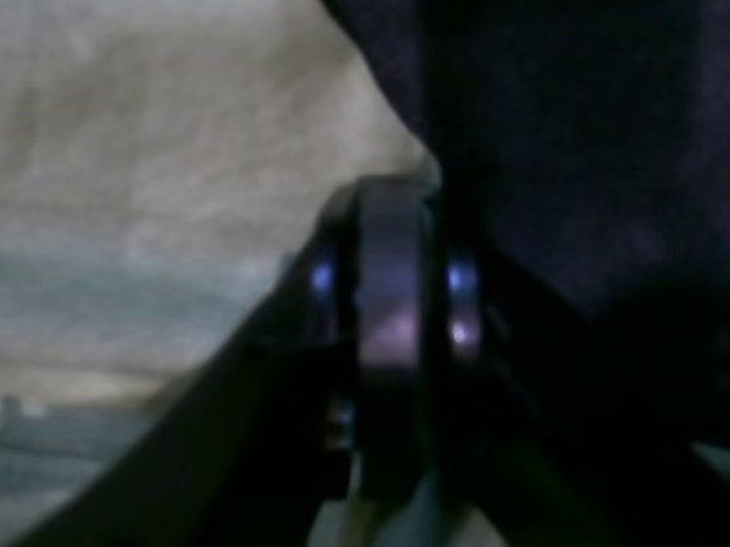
which one is more distant pixel <396, 242> or pixel <34, 371>
Reply in plain English.
=> pixel <34, 371>
Compute the norm of the vector from pixel <53, 16> to pixel <432, 97>. I need it in centimetres. Roughly is fine. Reply in plain English.
=> Around 6 centimetres, point to point.
Is it more than 29 centimetres from the camera to pixel <49, 86>?
=> No
I want to know how far pixel <266, 272> is from pixel <49, 86>. I need it in centimetres. Roughly is fine. Reply in plain English.
=> I get 4 centimetres.
Kindly provide the distance between pixel <396, 242> and pixel <34, 371>. I need it in centimetres. Roughly is fine. Reply in plain English.
=> 8 centimetres or so.
